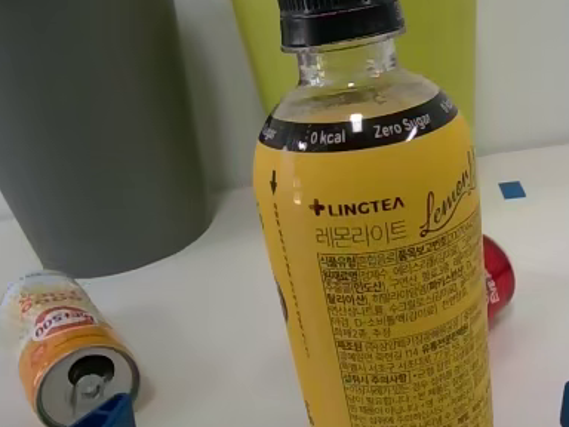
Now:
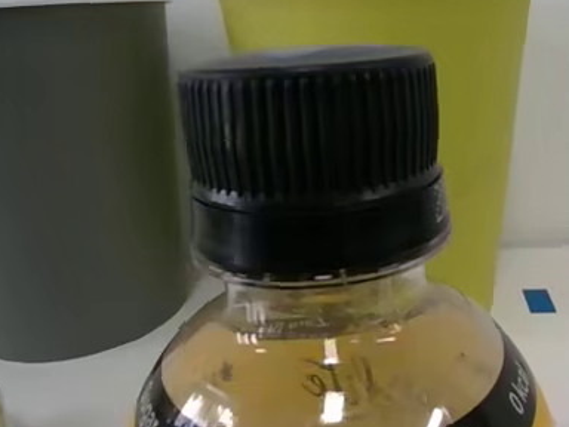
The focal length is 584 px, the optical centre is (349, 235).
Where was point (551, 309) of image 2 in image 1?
[522, 195]
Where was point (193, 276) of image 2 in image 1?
[214, 205]
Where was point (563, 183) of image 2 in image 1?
[528, 90]
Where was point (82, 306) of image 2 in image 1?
[129, 226]
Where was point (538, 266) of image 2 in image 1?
[512, 164]
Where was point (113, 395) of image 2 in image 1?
[166, 292]
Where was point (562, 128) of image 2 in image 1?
[522, 40]
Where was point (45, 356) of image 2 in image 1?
[102, 272]
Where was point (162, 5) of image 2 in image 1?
out of view
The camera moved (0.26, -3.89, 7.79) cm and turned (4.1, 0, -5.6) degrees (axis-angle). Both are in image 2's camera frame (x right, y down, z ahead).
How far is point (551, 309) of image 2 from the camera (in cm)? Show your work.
Match in image 1: (522, 195)
Lens distortion: small
Without the rotation = (522, 195) rotated by (-4.1, 0, 5.6) degrees = (523, 254)
Parallax in y = 254 − 309 = -55 px
Pixels from centre = 254 − 235 = 19 px
Depth = (focal length × move down − pixels from centre × move ahead) ÷ parallax = (584 × (-3.89) − 19 × 7.79) ÷ (-55) = (-2271.76 − 148.01) ÷ (-55) = -2419.77 ÷ (-55) = 44.0 cm
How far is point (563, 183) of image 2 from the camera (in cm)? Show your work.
Match in image 1: (528, 90)
Lens distortion: small
Without the rotation = (528, 90) rotated by (-4.1, 0, 5.6) degrees = (537, 151)
Parallax in y = 151 − 183 = -32 px
Pixels from centre = 151 − 235 = -84 px
Depth = (focal length × move down − pixels from centre × move ahead) ÷ parallax = (584 × (-3.89) − (-84) × 7.79) ÷ (-32) = (-2271.76 − (-654.36)) ÷ (-32) = -1617.4 ÷ (-32) = 50.5 cm
